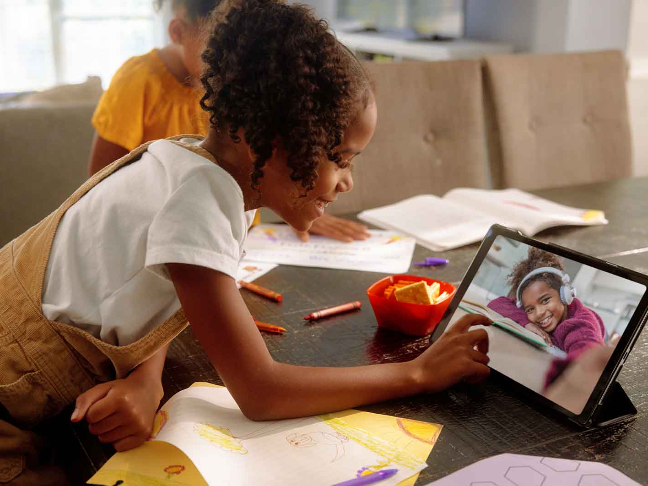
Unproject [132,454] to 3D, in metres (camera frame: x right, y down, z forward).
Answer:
(-0.19, 0.21, 0.73)

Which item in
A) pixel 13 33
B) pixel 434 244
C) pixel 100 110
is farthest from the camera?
pixel 13 33

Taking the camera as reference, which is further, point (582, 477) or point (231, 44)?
point (231, 44)

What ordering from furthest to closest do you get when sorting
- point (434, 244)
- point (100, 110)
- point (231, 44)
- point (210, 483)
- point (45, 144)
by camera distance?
point (45, 144) → point (100, 110) → point (434, 244) → point (231, 44) → point (210, 483)

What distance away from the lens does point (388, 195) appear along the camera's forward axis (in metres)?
2.10

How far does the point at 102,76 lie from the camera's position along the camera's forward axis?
588 cm

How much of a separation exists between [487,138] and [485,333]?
59.4 inches

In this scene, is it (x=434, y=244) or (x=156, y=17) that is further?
(x=156, y=17)

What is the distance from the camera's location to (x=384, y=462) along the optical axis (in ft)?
2.34

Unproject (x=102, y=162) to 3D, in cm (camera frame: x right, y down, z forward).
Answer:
(-50, -18, 163)

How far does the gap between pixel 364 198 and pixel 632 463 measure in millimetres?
1400

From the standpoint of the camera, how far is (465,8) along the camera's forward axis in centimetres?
383

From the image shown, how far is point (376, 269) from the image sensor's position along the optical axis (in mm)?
1259

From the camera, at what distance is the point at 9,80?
5624mm

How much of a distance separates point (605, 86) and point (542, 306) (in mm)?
1708

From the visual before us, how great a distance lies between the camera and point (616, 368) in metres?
0.78

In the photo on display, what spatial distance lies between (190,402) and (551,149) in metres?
1.80

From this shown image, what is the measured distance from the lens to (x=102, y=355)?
0.85 meters

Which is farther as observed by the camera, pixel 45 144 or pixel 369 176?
pixel 45 144

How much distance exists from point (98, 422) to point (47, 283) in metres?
0.21

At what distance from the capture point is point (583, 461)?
0.71 m

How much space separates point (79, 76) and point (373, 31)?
8.54ft

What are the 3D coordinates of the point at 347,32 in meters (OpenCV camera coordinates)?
(0.15, -1.37, 4.70)
